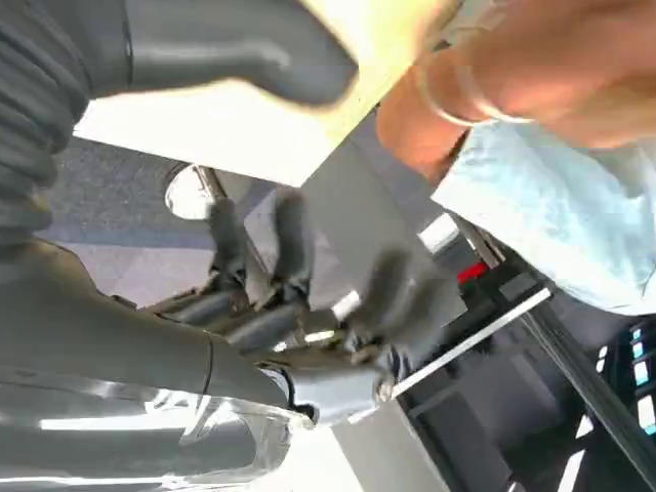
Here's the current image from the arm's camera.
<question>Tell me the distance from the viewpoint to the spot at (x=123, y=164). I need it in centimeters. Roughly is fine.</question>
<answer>140</answer>
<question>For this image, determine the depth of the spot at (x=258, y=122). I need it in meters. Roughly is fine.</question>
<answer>0.50</answer>
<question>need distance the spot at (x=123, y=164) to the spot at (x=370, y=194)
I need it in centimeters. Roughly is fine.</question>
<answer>80</answer>
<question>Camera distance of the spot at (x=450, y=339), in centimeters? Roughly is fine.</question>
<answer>92</answer>
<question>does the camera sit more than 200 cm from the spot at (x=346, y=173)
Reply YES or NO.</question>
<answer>NO</answer>
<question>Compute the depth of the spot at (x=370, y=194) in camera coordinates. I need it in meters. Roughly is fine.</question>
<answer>1.11</answer>
